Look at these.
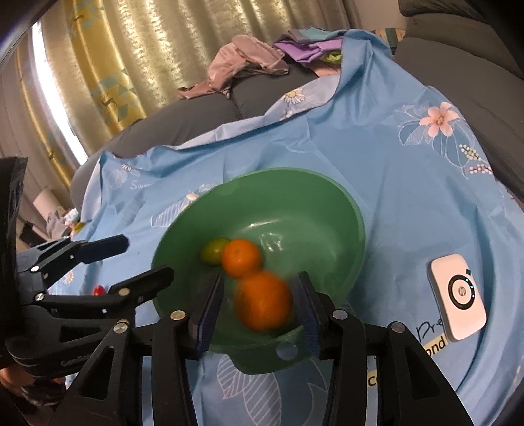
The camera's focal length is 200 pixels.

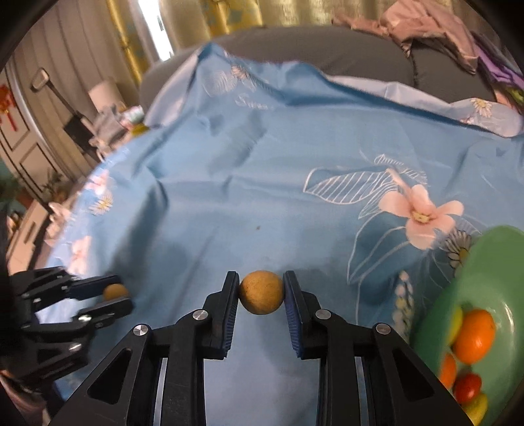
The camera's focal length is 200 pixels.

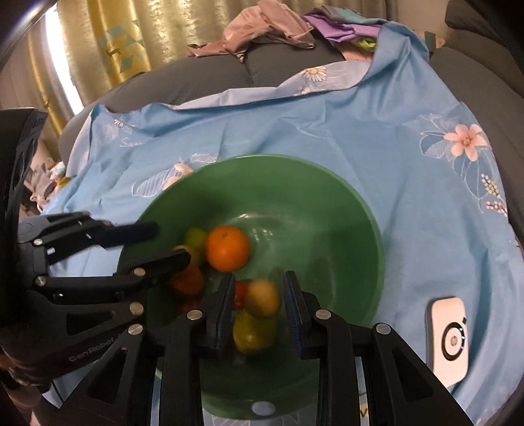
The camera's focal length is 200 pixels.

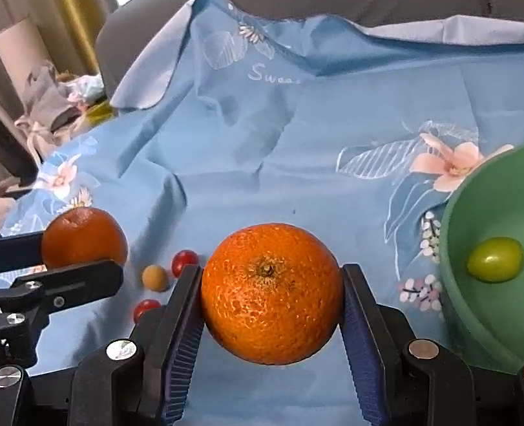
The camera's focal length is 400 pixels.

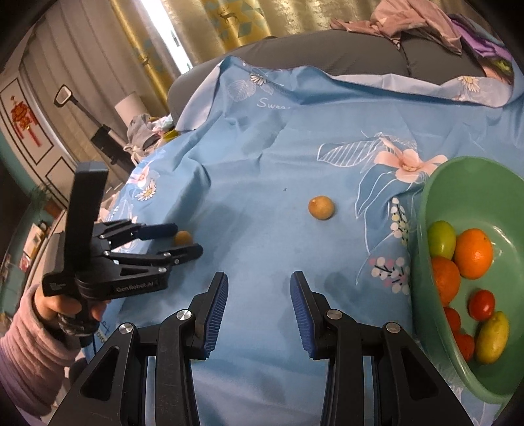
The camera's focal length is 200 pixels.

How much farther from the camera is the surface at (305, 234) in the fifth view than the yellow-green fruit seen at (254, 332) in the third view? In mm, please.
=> 77 mm.
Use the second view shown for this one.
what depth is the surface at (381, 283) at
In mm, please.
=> 126 mm.
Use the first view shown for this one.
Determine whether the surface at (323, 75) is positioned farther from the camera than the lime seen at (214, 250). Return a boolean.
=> True
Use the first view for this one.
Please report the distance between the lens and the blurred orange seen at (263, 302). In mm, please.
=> 164 mm.
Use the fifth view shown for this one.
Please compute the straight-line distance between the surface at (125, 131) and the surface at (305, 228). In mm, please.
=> 1577 mm.
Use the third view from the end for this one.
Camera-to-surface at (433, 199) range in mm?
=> 226 mm.
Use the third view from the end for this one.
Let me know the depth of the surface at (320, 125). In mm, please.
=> 361 mm.
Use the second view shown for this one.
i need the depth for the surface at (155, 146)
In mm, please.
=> 357 mm.
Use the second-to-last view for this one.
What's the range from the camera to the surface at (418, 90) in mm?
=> 492 mm.
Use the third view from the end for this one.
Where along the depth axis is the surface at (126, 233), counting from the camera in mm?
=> 133 mm.
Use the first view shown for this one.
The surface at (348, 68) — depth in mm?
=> 375 mm.
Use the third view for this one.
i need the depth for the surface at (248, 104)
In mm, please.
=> 453 mm.
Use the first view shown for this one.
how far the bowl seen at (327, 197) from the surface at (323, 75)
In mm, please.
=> 529 mm.
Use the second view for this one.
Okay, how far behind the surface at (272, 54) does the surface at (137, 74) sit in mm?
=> 375 mm.
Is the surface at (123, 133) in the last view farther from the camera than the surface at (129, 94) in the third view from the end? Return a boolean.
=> True
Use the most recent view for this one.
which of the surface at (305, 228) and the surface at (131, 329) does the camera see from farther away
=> The surface at (305, 228).
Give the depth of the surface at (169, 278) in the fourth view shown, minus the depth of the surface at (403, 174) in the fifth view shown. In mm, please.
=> 193 mm.
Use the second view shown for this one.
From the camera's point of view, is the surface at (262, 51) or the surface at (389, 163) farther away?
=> The surface at (262, 51).
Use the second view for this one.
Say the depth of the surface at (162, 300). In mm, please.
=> 178 mm.
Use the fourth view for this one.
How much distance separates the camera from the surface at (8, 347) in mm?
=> 106 mm.
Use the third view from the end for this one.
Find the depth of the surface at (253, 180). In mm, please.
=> 206 mm.
